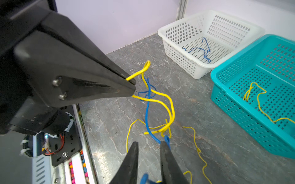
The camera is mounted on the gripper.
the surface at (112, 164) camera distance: 265 mm
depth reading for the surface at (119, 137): 301 mm
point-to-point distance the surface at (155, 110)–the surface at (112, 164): 180 mm
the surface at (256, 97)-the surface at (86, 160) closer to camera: the surface at (86, 160)
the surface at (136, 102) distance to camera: 360 mm
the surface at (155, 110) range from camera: 343 mm
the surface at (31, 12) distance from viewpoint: 66 mm
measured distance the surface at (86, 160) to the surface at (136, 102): 201 mm
